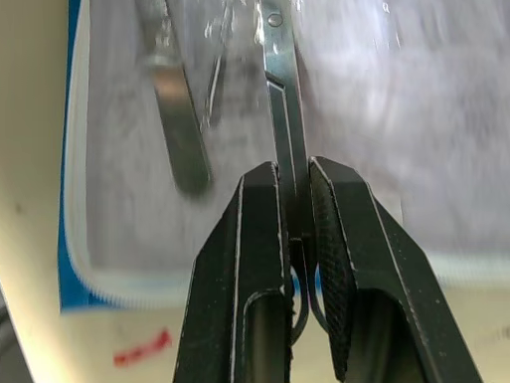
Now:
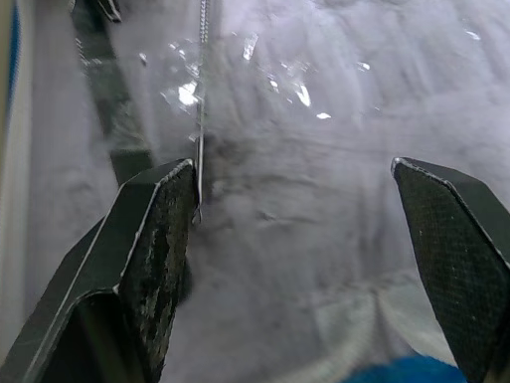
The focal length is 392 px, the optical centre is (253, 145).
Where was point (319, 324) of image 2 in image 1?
hidden
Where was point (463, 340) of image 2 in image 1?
on the gripper
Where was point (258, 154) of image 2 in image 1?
hidden
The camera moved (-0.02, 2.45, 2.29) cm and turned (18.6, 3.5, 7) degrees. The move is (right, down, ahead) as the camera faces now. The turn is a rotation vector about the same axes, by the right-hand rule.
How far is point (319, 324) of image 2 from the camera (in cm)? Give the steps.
Same point in image 1: hidden, so can't triangulate
Depth by eye ≈ 9.4 cm
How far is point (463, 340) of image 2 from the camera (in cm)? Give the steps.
Same point in image 1: it moves with the camera, so can't triangulate
Depth by eye ≈ 6.9 cm
